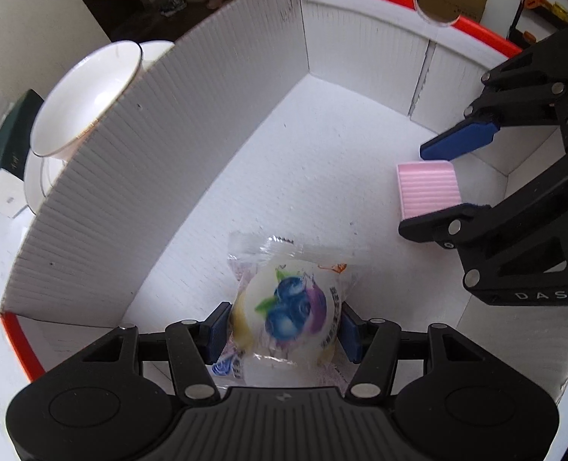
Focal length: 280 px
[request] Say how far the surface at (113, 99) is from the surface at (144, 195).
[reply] roughly 104 millimeters
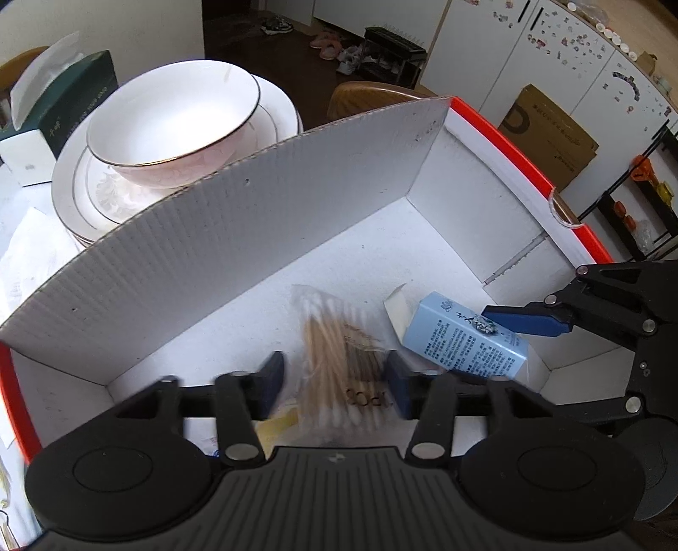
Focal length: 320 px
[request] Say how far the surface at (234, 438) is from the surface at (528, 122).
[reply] roughly 1587 millimeters
